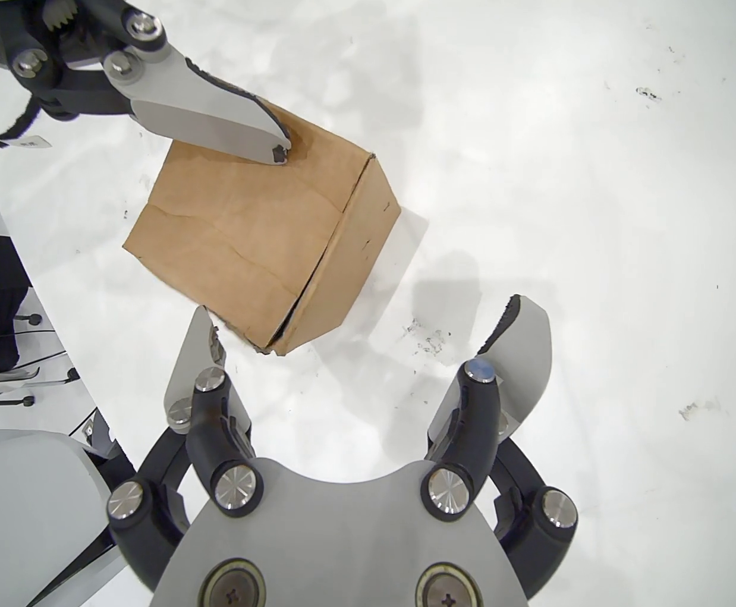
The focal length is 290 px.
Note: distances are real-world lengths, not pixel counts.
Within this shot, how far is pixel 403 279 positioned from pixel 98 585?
0.49 m

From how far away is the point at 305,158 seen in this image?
100 millimetres

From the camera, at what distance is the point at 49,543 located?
242 millimetres

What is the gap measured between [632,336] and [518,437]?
3.12 inches

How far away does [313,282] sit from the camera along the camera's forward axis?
0.340 ft

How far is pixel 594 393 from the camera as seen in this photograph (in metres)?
0.15

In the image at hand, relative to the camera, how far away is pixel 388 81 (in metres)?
0.16

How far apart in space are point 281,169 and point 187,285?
59mm

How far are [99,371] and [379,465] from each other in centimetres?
26.2

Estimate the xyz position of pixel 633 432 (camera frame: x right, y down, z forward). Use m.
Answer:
(0.137, 0.067, 0.146)

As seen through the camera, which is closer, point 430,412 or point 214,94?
point 214,94

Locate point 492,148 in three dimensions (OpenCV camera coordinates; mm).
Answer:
(65, -83, 152)

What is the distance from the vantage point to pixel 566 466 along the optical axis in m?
0.16

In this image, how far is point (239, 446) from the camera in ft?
0.23

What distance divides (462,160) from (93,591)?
56.2cm

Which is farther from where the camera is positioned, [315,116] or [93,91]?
[315,116]

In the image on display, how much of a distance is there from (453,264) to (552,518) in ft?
0.39

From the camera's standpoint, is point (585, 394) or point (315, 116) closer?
point (585, 394)

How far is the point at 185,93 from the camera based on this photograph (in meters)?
0.08

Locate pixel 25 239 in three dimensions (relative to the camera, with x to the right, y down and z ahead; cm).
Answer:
(-36.5, -6.8, 26.0)

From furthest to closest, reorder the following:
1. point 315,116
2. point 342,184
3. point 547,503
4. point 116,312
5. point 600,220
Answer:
point 116,312
point 315,116
point 600,220
point 342,184
point 547,503

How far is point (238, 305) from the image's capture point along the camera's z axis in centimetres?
10.7

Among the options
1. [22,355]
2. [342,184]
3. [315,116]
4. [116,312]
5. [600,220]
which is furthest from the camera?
[22,355]
